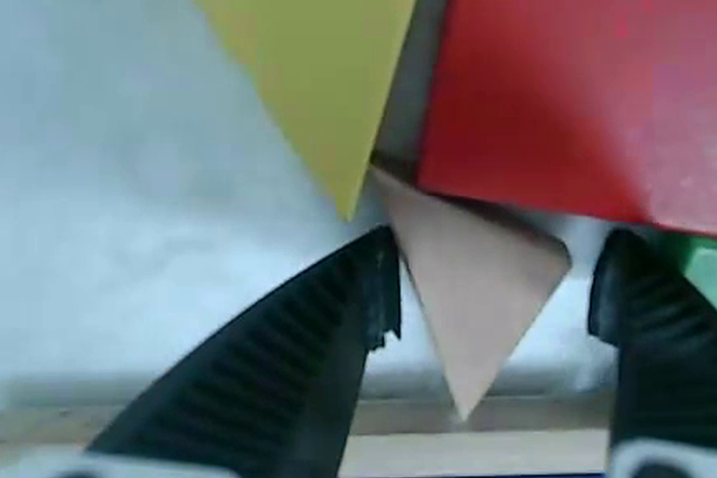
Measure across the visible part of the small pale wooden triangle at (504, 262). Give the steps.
Physical size ≈ 2.4 cm
Opposite edges: (416, 294), (560, 243)
Size in pixels = sqrt((560 - 416)^2 + (294 - 243)^2) = 153 px
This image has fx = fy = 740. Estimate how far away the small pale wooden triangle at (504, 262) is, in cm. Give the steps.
Distance from the camera = focal length * physical size / size in pixels = 740 * 2.4 / 153 = 11.6 cm
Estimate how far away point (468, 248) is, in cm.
11.5
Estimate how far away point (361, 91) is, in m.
0.102
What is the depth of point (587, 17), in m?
0.101
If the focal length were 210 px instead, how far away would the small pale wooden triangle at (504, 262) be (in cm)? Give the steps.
Distance from the camera = focal length * physical size / size in pixels = 210 * 2.4 / 153 = 3.3 cm
